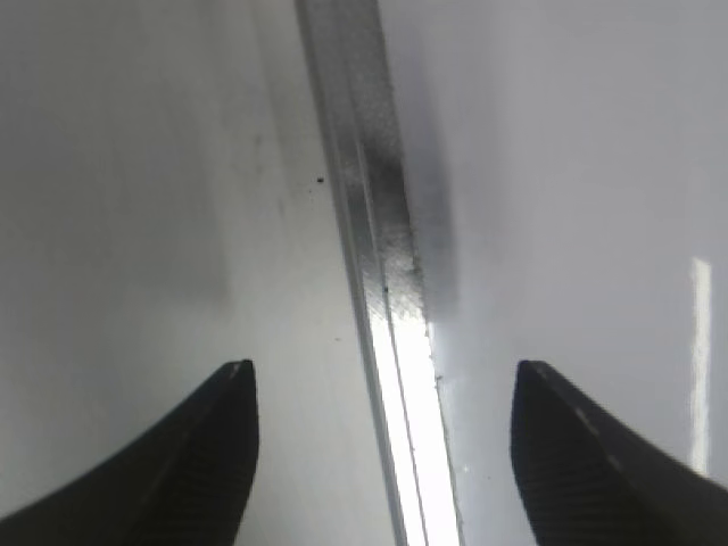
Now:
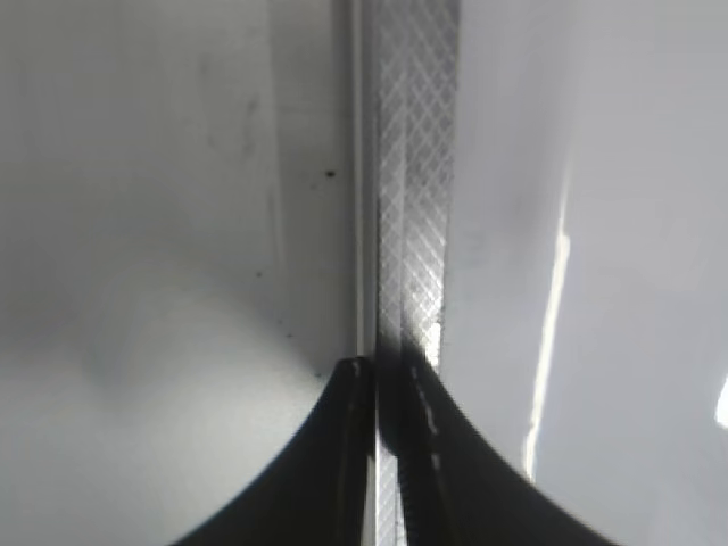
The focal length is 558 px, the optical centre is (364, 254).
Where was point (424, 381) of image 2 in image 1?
on the gripper
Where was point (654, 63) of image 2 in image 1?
[564, 61]
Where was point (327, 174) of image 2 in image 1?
[318, 181]
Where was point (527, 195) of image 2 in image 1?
[476, 178]
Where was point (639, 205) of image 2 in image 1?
[581, 176]
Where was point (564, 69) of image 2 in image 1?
[486, 78]
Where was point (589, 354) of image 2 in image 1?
[567, 310]
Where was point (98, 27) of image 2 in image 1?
[155, 101]
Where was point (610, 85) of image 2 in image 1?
[528, 85]
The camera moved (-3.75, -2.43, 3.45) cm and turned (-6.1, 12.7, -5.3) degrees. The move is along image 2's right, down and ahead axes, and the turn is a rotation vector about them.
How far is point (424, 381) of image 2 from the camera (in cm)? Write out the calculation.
In image 1: it moves with the camera, so can't triangulate
Depth by eye ≈ 10.4 cm
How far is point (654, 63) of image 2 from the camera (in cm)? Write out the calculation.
In image 1: (564, 61)
Lens distortion: small
Without the rotation = (564, 61) rotated by (6.1, -12.7, 5.3) degrees = (457, 19)
Parallax in x = 457 - 654 = -197 px
Pixels from centre = 457 - 364 = 93 px
Depth = (focal length × move right - pixels from centre × move ahead) / parallax = (558 × (-3.75) - 93 × 3.45) / (-197) = (-2092.5 - 320.85) / (-197) = -2413.35 / (-197) = 12.3 cm
